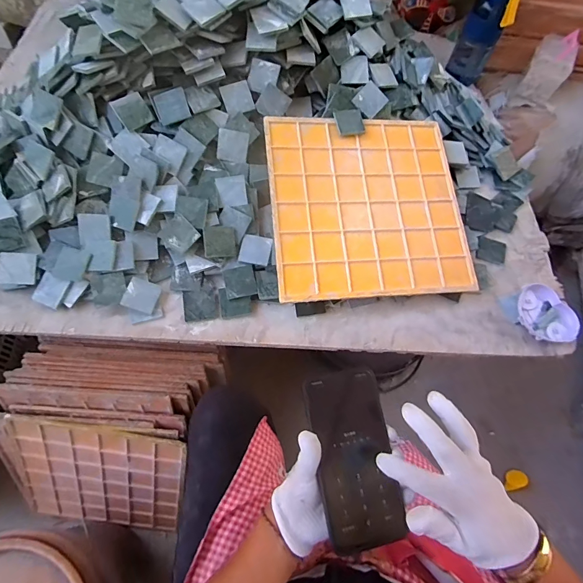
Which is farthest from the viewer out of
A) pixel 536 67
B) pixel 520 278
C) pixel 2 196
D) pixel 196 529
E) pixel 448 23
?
pixel 448 23

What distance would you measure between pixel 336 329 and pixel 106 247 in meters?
0.380

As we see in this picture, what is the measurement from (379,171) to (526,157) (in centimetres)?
55.1

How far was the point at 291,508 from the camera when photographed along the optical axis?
355 mm

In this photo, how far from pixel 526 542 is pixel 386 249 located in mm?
386

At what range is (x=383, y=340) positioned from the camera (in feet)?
1.824

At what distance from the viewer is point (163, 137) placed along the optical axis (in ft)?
1.875

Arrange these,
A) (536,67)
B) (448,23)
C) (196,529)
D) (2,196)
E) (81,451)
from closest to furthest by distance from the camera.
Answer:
(196,529), (2,196), (81,451), (536,67), (448,23)

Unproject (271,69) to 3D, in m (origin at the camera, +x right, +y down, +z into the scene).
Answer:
(-0.032, -0.366, 0.584)

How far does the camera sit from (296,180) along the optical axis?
57.9 cm

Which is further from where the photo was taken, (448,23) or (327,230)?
(448,23)

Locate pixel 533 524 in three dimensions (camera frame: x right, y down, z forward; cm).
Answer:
(21.8, 21.0, 31.9)

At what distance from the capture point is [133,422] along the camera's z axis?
2.214 feet

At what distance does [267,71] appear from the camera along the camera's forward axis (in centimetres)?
58.5

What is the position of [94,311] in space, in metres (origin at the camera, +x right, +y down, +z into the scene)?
(-0.310, 0.031, 0.559)

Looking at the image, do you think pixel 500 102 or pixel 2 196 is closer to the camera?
pixel 2 196

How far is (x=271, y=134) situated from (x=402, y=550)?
619mm

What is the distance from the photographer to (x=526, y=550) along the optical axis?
299mm

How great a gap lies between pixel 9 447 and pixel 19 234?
1.395 feet

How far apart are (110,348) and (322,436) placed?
482 millimetres

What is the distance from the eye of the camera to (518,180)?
2.312 ft

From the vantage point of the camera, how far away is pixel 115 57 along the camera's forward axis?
0.546 metres

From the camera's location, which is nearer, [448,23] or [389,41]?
[389,41]
